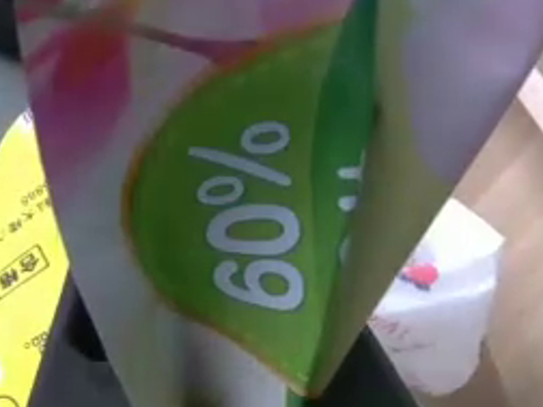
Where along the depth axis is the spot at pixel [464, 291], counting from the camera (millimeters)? 602 millimeters.
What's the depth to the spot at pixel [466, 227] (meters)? 0.670 meters.
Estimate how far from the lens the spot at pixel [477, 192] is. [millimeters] 956 millimeters.
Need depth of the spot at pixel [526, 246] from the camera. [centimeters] 85.4 centimeters.
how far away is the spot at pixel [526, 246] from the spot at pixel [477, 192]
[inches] 4.8 inches.
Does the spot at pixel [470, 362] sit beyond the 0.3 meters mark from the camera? Yes.
